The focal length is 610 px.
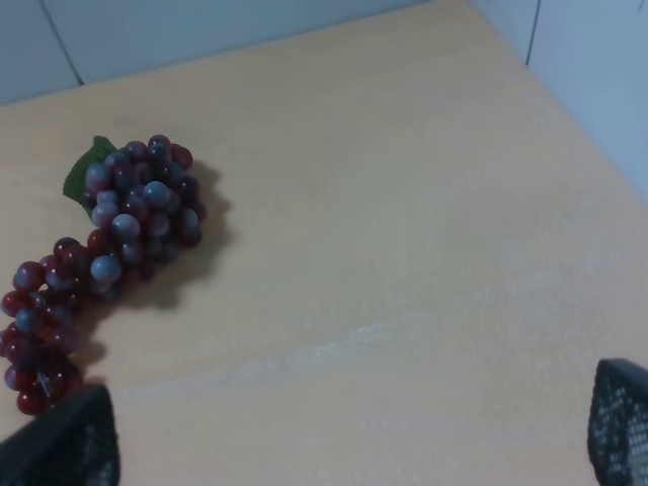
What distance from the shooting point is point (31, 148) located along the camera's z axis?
1.921ft

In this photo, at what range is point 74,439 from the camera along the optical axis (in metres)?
0.10

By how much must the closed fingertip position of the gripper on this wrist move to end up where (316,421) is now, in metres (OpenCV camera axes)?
(-0.008, 0.077, 0.259)

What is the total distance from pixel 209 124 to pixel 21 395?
0.29 metres

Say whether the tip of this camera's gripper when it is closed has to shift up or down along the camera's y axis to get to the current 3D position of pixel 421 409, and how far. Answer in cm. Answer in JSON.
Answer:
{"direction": "down", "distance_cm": 6.9}

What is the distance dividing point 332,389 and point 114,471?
281 mm

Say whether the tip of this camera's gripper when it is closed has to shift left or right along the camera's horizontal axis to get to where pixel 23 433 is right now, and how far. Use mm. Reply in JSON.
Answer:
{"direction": "left", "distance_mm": 52}

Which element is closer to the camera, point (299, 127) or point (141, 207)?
point (141, 207)

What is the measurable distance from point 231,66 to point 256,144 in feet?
0.42

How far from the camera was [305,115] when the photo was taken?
570 millimetres

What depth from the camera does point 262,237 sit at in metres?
0.48

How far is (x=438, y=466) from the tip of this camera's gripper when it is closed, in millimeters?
259

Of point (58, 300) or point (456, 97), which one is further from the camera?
point (456, 97)

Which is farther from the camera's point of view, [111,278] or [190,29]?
[190,29]

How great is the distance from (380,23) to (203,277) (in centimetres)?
35.5

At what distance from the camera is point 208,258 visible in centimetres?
47.4

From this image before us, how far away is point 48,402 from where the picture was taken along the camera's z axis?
1.301 ft

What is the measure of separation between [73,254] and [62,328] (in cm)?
5.1

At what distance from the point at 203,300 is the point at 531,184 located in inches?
10.59

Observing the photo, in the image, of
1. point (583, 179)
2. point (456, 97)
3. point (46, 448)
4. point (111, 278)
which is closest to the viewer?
point (46, 448)

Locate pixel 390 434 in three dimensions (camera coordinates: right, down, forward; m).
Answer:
(0.041, 0.112, 0.368)

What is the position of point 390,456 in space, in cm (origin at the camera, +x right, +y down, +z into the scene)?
(4.0, 12.2, 35.9)

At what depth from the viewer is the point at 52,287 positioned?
0.42 m

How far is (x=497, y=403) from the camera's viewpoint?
37.2cm

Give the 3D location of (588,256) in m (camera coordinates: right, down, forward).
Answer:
(0.188, 0.006, 0.433)

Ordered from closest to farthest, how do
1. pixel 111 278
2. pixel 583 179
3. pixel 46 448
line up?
pixel 46 448, pixel 111 278, pixel 583 179

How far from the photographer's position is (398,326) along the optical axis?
0.41m
